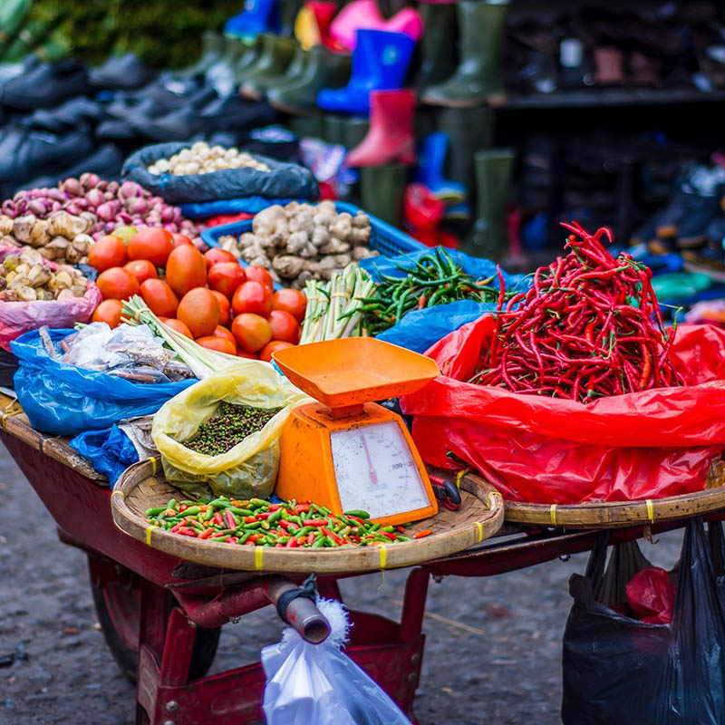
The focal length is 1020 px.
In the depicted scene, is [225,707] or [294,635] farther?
[225,707]

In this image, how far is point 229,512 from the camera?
81.0 inches

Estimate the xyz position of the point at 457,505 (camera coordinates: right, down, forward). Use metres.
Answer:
(0.21, 0.31, 2.23)

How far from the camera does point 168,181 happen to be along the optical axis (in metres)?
4.02

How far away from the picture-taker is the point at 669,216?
21.7 ft

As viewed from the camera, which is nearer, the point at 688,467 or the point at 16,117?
the point at 688,467

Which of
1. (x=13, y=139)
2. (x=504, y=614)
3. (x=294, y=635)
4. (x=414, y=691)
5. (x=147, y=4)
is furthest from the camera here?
(x=147, y=4)

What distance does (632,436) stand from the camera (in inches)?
86.4

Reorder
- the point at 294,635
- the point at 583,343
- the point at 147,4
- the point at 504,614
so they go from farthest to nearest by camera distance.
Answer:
the point at 147,4, the point at 504,614, the point at 583,343, the point at 294,635

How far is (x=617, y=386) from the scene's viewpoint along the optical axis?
2408 millimetres

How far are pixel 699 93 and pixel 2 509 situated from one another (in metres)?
5.02

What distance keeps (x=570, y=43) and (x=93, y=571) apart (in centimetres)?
509

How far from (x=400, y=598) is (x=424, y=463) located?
6.10 feet

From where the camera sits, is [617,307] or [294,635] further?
[617,307]

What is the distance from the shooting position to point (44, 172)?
6578 millimetres

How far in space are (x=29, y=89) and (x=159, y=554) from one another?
6048 millimetres

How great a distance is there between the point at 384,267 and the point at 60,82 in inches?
197

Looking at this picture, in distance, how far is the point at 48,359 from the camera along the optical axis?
250 centimetres

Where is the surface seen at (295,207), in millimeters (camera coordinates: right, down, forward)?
(-254, -592, 3891)

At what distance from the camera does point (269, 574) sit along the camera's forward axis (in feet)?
6.61

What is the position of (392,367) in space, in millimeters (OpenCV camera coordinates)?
(68, 11, 2303)

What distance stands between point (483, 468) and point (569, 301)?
499 millimetres

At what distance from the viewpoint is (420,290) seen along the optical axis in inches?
119
